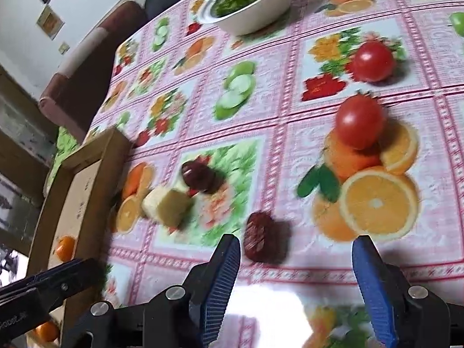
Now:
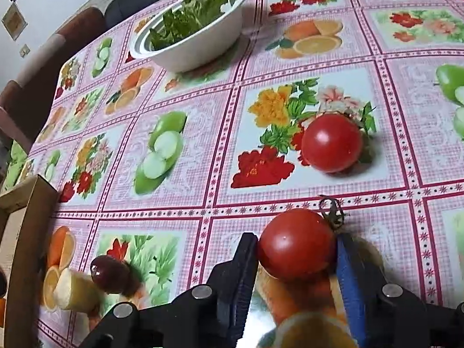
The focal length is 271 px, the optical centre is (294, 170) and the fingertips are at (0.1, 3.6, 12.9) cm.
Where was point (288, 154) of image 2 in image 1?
[342, 76]
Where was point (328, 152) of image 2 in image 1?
[371, 65]
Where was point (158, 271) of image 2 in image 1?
[241, 167]
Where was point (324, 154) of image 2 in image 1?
[369, 67]
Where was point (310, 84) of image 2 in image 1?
[354, 31]
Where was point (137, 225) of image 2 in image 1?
[220, 141]
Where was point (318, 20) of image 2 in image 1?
out of view
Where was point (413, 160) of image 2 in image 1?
[434, 72]
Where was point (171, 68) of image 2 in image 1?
[234, 32]
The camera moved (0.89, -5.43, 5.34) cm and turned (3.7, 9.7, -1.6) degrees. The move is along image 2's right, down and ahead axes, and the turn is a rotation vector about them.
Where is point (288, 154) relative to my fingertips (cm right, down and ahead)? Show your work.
Match in image 1: (342, 76)
Lens distortion: too large to triangulate
Depth by eye: about 17.2 cm
Right of the camera = (x - centre x) * depth / focal length = (288 - 294) * 17.2 / 271 = -0.4 cm
Down from the camera = (y - centre y) * depth / focal length = (154 - 170) * 17.2 / 271 = -1.0 cm
From the fingertips = (right, down, depth) - fingertips = (-0.4, -1.0, 17.2) - (0.1, 3.6, 12.9) = (-0.5, -4.6, 4.3) cm
Between the fingers? no
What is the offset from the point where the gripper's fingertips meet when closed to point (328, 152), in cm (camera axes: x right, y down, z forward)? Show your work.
Match in image 1: (371, 65)
Lens distortion: too large to triangulate
Depth by eye: about 14.0 cm
Right of the camera = (x - centre x) * depth / focal length = (328 - 294) * 14.0 / 271 = 1.8 cm
Down from the camera = (y - centre y) * depth / focal length = (152 - 170) * 14.0 / 271 = -0.9 cm
From the fingertips = (right, down, depth) - fingertips = (1.8, -0.9, 14.0) - (0.1, 3.6, 12.9) = (1.7, -4.5, 1.1) cm
Between the fingers? no
